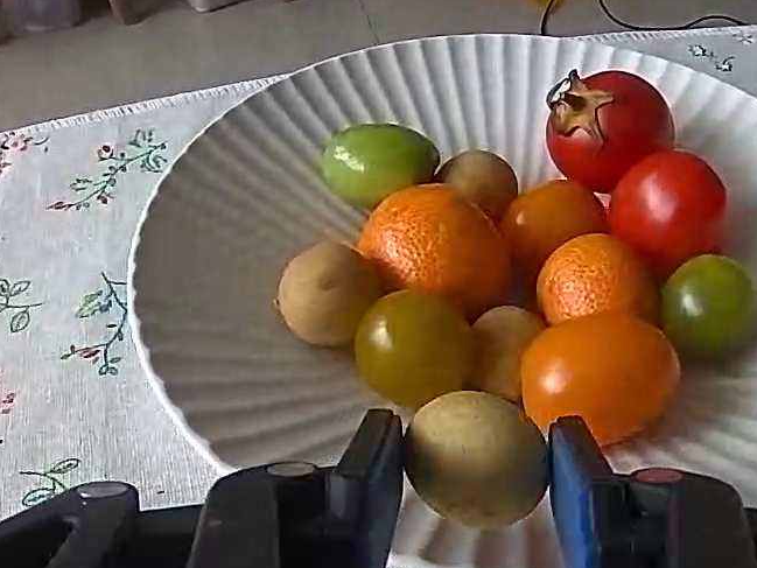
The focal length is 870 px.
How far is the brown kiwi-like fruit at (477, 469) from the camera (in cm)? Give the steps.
Real size ≈ 2.3 cm
Endpoints: (477, 391), (477, 528)
Size in the image = 528 - 391 = 137 px
Depth = focal length × real size / size in the image = 870 × 2.3 / 137 = 14.6 cm
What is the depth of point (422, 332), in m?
0.200
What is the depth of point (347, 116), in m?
0.282
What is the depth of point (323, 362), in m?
0.217
